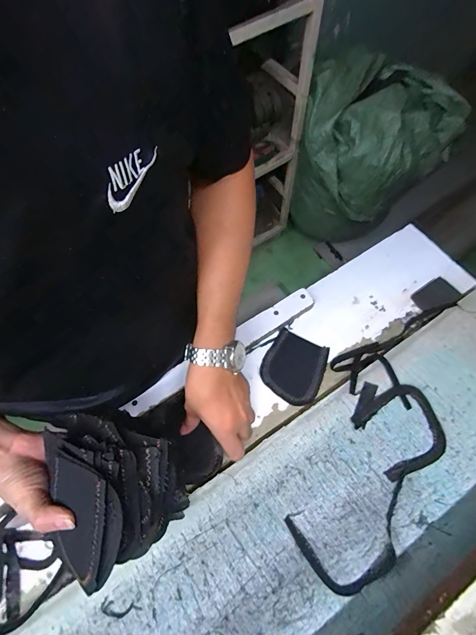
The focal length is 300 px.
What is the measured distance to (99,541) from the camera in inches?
9.94

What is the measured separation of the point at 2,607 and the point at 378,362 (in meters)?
0.58

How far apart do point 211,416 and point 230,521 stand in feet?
0.45

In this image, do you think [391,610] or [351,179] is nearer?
[391,610]

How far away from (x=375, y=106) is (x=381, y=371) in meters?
0.97

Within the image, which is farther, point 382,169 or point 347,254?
point 347,254

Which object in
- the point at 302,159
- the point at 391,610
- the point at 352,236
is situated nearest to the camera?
the point at 391,610

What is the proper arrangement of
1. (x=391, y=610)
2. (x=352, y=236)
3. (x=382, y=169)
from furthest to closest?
(x=352, y=236), (x=382, y=169), (x=391, y=610)

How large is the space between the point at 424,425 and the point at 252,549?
0.897 ft

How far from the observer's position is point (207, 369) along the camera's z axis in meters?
0.35

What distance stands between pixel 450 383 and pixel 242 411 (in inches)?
12.00

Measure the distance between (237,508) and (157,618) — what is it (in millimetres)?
138

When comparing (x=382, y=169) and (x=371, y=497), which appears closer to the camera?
(x=371, y=497)

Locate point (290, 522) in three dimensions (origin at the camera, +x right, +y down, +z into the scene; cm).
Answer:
(6.4, 25.2, 36.4)

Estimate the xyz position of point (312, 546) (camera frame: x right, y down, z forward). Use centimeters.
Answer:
(8.9, 27.4, 35.3)

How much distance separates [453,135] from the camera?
1108 millimetres

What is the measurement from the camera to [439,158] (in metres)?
1.18

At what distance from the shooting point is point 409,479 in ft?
1.24

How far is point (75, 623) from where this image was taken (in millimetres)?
333

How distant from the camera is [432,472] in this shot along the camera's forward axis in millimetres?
380

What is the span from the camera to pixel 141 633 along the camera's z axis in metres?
0.33

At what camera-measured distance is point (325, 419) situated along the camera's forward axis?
41.0cm

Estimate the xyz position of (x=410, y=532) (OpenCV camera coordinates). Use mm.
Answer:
(207, 258, 355)
